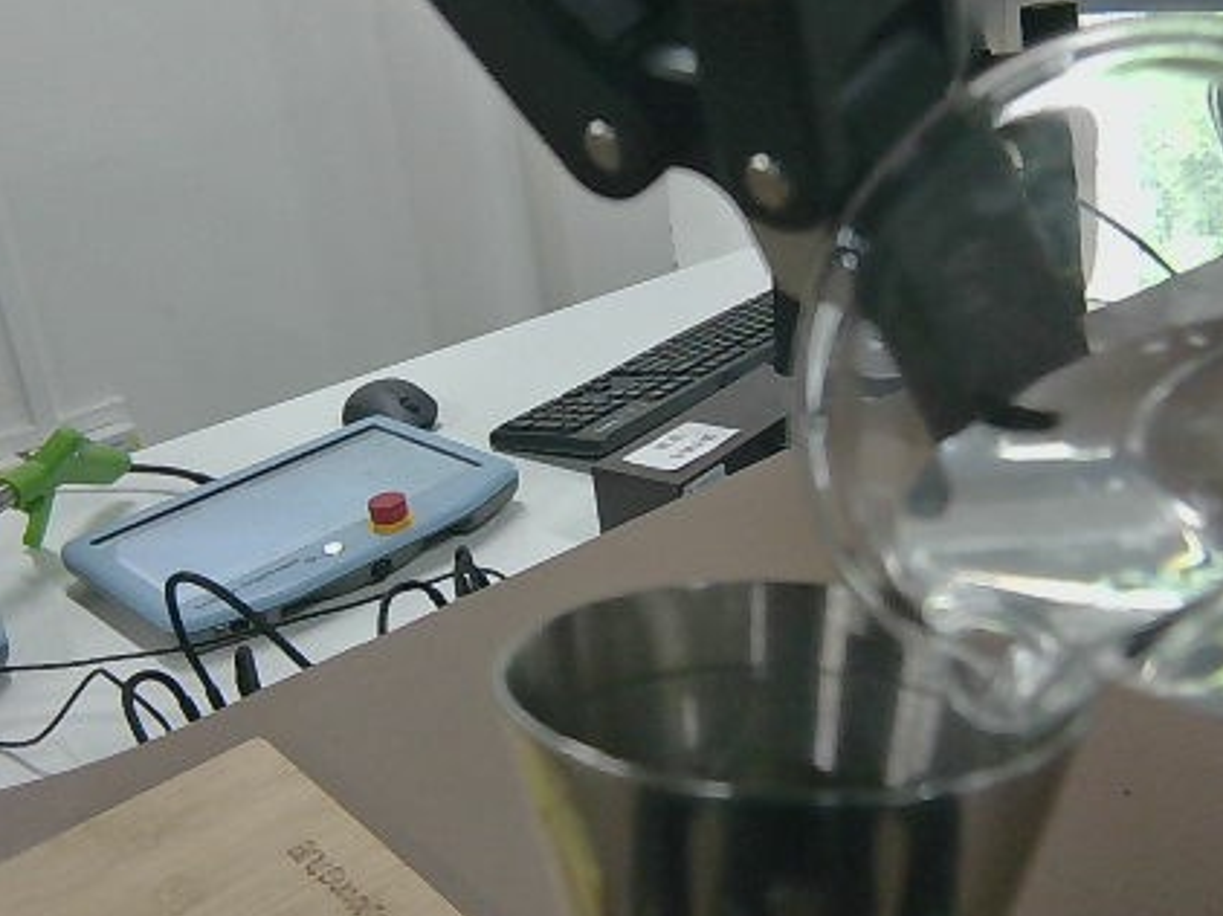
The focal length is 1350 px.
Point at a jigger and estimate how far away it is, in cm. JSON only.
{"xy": [783, 827], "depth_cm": 8.6}
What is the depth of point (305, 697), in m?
0.646
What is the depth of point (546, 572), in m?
0.744
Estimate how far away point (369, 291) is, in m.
2.841
